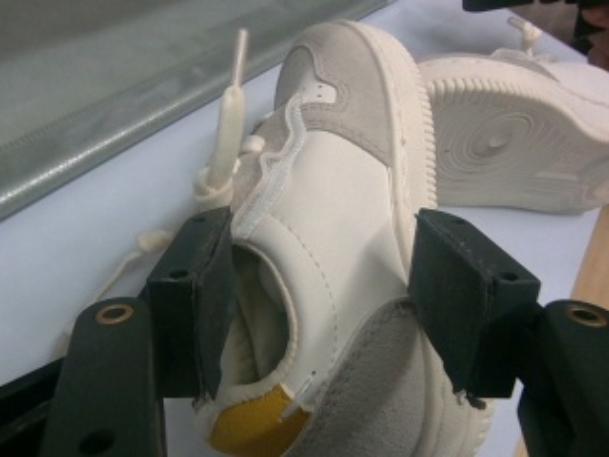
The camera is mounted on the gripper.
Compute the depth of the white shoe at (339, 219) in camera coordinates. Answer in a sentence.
The white shoe at (339, 219) sits about 12.2 cm away.
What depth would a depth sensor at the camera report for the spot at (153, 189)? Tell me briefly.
Approximately 17.5 cm.
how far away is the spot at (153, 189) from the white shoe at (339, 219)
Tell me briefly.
Around 9.3 cm.
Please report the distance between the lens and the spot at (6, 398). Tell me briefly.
Close to 6.0 cm.
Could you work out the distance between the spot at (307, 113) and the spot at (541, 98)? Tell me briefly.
Best guess: 9.3 cm.
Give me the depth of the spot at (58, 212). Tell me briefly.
15.6 cm or so.
